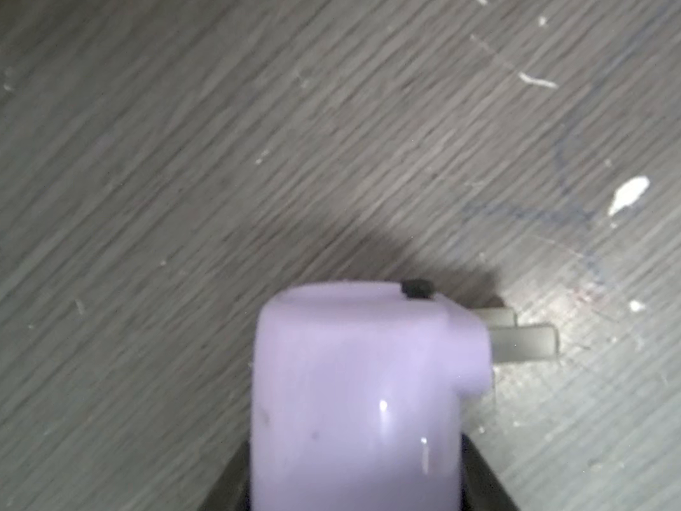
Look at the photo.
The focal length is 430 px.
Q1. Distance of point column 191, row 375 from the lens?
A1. 3.8 in.

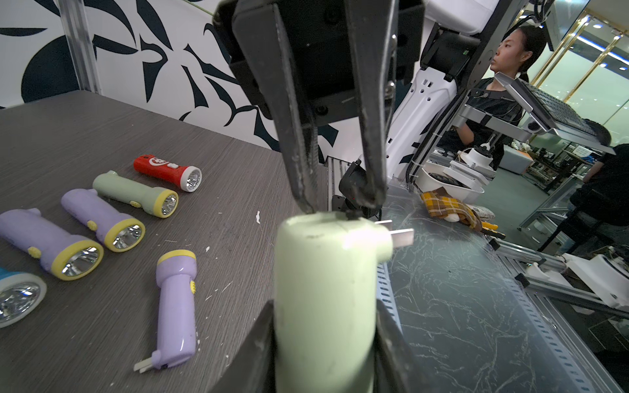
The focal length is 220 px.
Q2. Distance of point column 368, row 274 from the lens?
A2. 2.6 in.

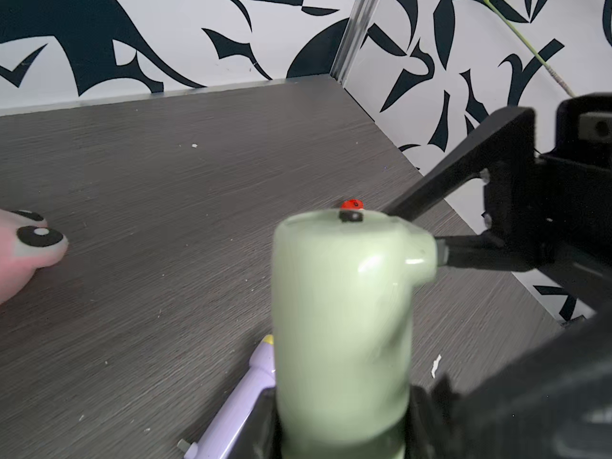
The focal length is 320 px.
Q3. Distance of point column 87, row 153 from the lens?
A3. 17.7 in.

